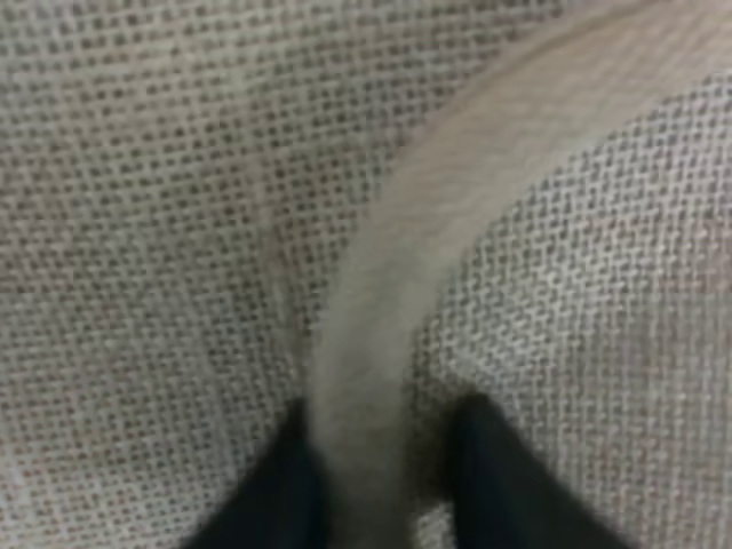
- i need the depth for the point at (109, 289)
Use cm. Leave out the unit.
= 9
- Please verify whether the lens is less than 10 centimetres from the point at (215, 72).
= yes
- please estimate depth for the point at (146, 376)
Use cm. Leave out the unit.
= 10
